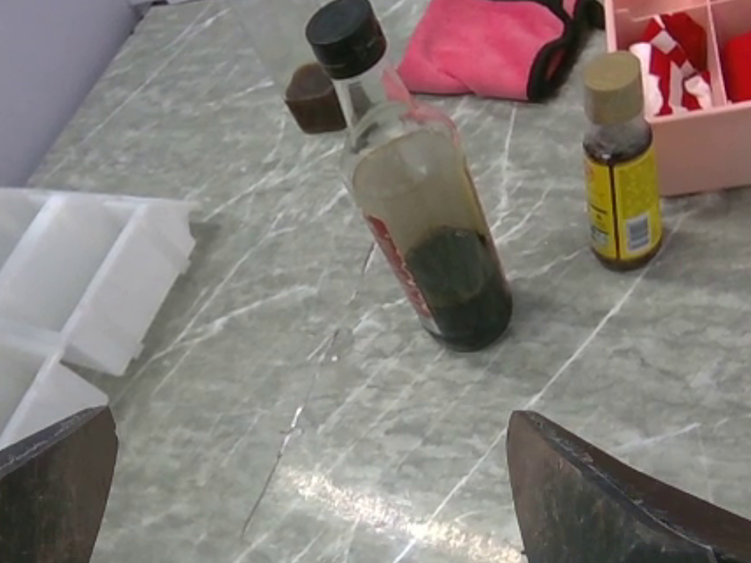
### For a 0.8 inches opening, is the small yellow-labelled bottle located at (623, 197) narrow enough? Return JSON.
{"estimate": false}

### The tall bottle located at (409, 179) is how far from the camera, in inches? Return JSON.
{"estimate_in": 13.7}

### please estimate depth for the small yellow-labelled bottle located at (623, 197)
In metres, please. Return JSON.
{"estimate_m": 0.403}

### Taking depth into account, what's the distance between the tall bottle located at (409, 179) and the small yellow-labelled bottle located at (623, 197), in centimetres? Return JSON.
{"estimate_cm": 14.4}

